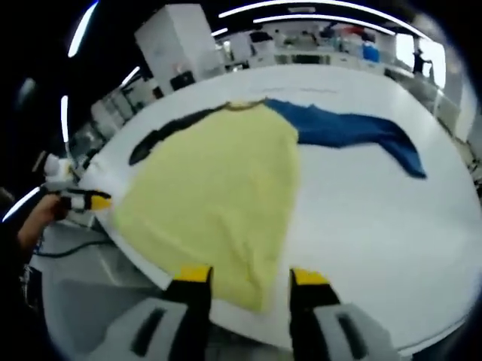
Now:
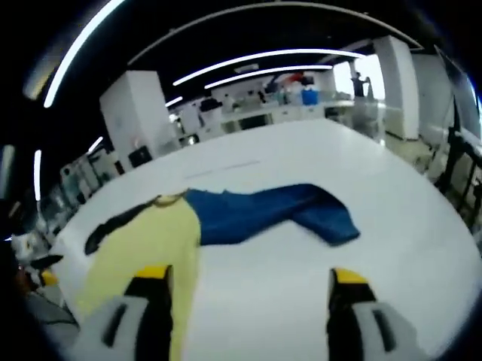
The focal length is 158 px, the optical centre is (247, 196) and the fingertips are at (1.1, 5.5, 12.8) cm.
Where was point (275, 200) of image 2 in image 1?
[363, 124]
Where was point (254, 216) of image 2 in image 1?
[348, 132]
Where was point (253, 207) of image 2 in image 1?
[344, 124]
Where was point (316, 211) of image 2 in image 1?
[398, 144]
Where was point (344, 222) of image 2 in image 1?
[416, 161]
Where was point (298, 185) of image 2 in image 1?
[382, 119]
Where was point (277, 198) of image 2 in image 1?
[365, 123]
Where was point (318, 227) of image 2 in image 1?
[401, 157]
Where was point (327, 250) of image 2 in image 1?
[407, 177]
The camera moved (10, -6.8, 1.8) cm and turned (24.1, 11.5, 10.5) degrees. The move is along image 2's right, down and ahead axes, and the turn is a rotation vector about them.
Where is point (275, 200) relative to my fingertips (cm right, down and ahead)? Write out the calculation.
Match in image 1: (363, 124)
Lens distortion: too large to triangulate
Depth ≈ 28.6 cm
Right of the camera = (x - centre x) · depth / focal length = (275 - 247) · 28.6 / 158 = 5.1 cm
Down from the camera = (y - centre y) · depth / focal length = (200 - 196) · 28.6 / 158 = 0.7 cm
Offset = (right, down, depth) - fingertips = (5.1, 0.7, 28.6) - (1.1, 5.5, 12.8) = (4.0, -4.8, 15.8) cm
Would closing now pinch that exact spot? no
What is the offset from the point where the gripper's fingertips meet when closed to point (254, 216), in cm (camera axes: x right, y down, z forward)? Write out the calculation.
Match in image 1: (348, 132)
Lens distortion: too large to triangulate
Depth ≈ 26.0 cm
Right of the camera ≈ 1.2 cm
Down from the camera ≈ 3.5 cm
Offset = (right, down, depth) - fingertips = (1.2, 3.5, 26.0) - (1.1, 5.5, 12.8) = (0.1, -2.0, 13.2) cm
Would closing now pinch that exact spot? no
